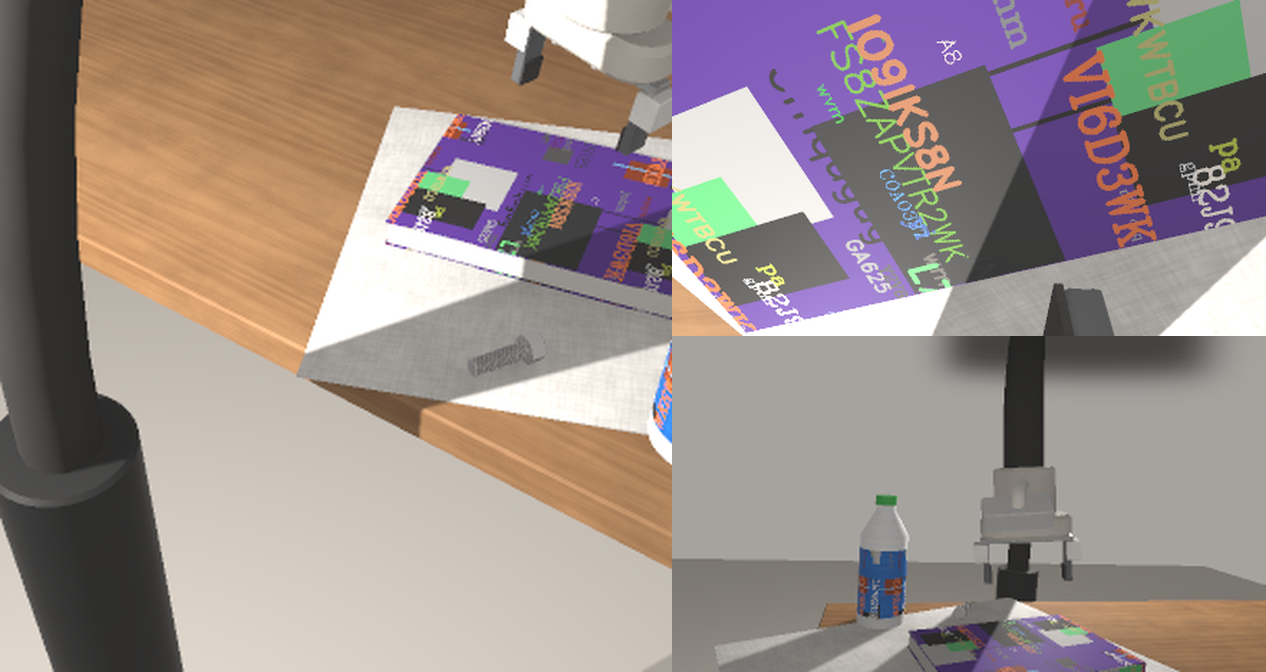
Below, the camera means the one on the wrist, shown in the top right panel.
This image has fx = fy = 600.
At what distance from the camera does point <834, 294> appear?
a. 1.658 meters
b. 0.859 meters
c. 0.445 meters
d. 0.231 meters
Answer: d.
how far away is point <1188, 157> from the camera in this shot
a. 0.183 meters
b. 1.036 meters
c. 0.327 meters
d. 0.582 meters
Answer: a.
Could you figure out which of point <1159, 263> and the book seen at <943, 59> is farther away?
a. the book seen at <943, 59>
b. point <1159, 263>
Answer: b.
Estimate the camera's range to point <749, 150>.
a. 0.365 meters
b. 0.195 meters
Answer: b.
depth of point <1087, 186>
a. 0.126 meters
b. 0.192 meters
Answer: b.
